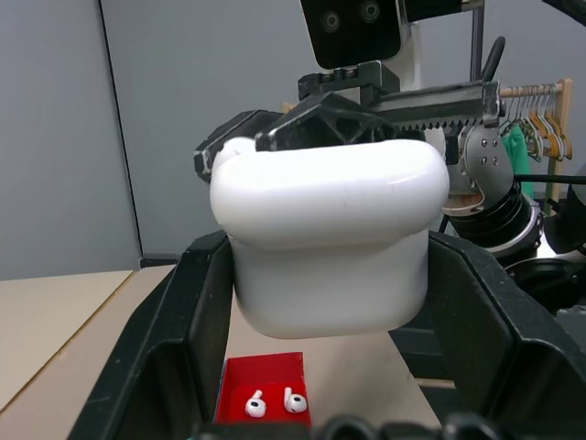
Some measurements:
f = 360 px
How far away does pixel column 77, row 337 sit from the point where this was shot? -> 18.6 inches
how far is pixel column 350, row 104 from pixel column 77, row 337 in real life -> 20.1 inches
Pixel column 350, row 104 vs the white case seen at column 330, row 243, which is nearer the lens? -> The white case seen at column 330, row 243
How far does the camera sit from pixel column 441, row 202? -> 3.0 inches
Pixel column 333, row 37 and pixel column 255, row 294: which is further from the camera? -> Pixel column 333, row 37
